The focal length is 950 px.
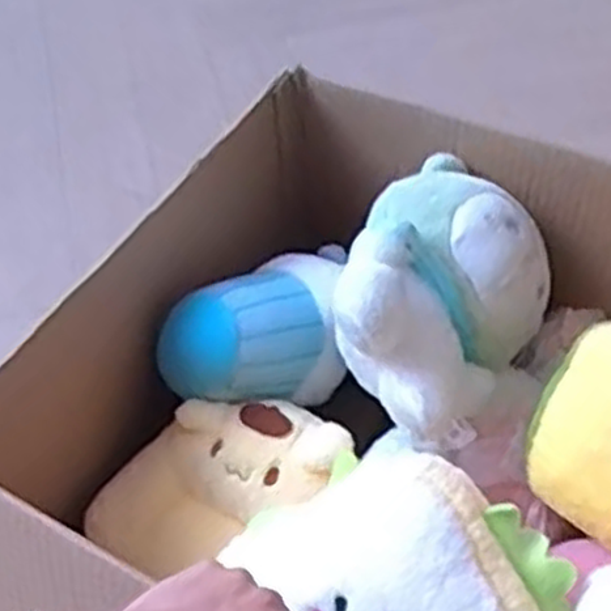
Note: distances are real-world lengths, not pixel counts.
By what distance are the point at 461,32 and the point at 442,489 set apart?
84.4 cm

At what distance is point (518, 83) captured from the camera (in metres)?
1.178

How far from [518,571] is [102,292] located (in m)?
0.321

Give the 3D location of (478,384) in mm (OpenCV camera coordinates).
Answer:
(117, 53, 646)

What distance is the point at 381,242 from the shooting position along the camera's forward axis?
62.3cm

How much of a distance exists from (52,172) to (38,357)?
1.942ft

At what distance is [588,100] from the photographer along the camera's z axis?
3.819 feet

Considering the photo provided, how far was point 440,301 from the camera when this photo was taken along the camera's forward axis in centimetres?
63.7

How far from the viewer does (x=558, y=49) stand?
1204 millimetres

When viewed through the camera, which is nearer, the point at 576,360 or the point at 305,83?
the point at 576,360

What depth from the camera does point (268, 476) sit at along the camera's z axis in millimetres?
651

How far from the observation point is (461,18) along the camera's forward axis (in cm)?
124.2

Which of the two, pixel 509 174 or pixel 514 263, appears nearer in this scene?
pixel 514 263

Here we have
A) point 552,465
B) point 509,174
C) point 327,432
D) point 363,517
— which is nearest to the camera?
point 363,517

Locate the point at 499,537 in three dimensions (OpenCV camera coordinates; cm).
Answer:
(10.6, 12.7, 51.7)

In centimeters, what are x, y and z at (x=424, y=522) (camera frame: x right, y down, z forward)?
(6.4, 11.6, 50.5)

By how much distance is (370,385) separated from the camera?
633mm

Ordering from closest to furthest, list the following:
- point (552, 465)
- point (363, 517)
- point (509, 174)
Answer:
1. point (363, 517)
2. point (552, 465)
3. point (509, 174)

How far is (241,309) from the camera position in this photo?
671 mm

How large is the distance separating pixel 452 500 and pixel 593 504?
120 mm

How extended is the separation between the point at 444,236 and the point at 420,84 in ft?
1.993

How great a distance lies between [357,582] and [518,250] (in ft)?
0.870

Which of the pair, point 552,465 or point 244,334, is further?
point 244,334
